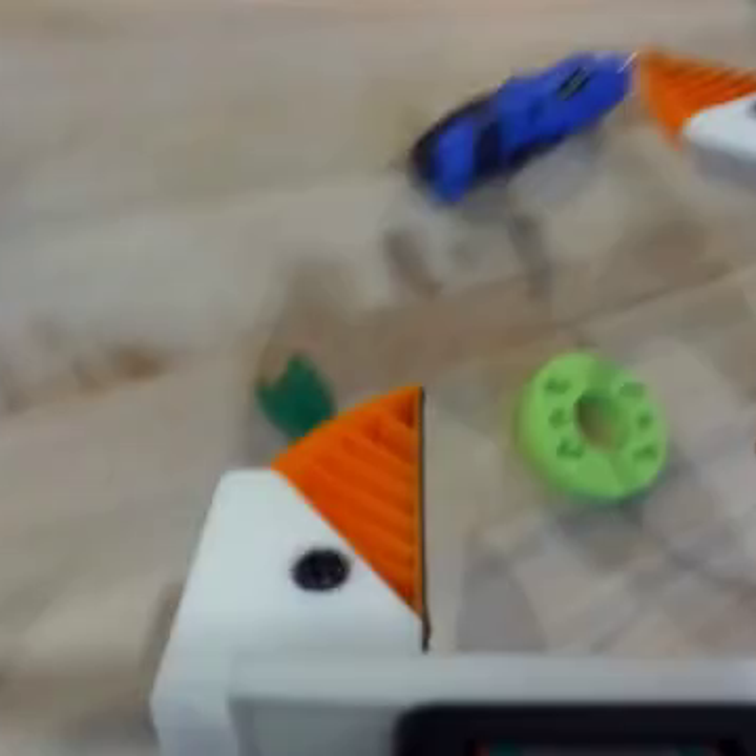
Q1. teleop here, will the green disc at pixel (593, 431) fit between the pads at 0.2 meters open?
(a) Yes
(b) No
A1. a

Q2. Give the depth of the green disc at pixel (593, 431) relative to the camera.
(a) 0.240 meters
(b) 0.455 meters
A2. b

